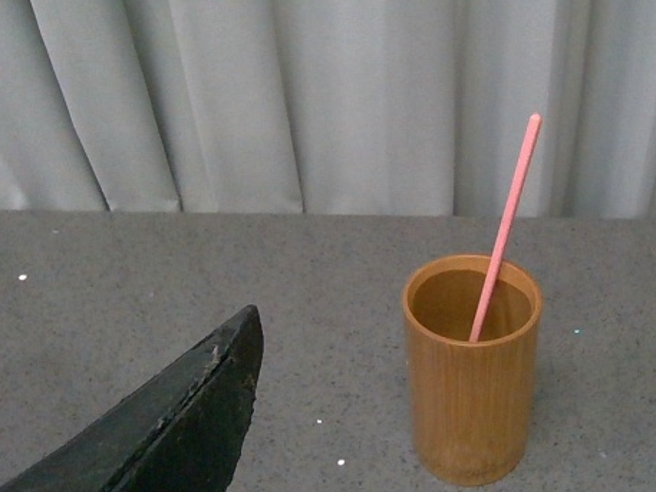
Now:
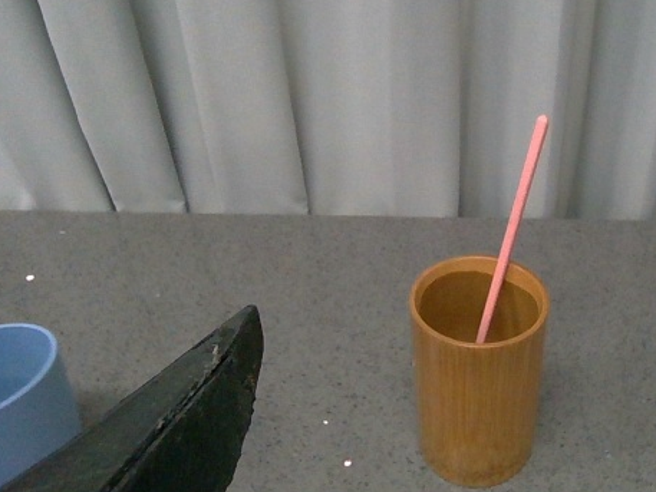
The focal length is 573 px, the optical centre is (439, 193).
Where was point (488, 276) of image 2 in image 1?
[482, 274]
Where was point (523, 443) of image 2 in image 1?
[516, 442]
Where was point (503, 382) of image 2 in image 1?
[495, 380]
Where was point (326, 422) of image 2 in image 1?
[320, 421]
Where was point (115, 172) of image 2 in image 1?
[109, 172]
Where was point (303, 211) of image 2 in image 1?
[298, 210]
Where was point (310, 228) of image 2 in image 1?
[305, 227]
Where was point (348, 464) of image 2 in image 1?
[341, 462]
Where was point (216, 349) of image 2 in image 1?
on the gripper
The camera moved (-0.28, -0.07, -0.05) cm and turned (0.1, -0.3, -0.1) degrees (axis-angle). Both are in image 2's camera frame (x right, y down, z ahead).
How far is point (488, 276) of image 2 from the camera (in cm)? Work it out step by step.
In image 1: (482, 274)
Lens distortion: small
With the camera's turn undone = (482, 274) rotated by (-0.1, 0.3, 0.1) degrees = (485, 275)
Disparity in x = 485 − 488 = -3 px, too small to triangulate
Depth ≈ 37.3 cm
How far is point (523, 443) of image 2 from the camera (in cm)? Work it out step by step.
In image 1: (516, 442)
Lens distortion: small
With the camera's turn undone = (516, 442) rotated by (-0.1, 0.3, 0.1) degrees = (519, 444)
Disparity in x = 519 − 523 = -4 px, too small to triangulate
Depth ≈ 36.6 cm
